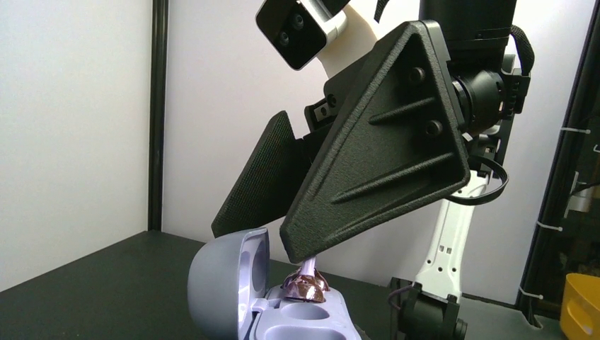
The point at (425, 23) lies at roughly 12.1 centimetres from the camera.
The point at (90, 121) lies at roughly 71.1 centimetres from the camera.
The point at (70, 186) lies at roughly 68.9 centimetres from the camera.
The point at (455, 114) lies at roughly 12.5 centimetres from the camera.
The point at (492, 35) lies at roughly 18.3 centimetres from the camera.
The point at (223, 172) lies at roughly 88.4 centimetres from the camera.
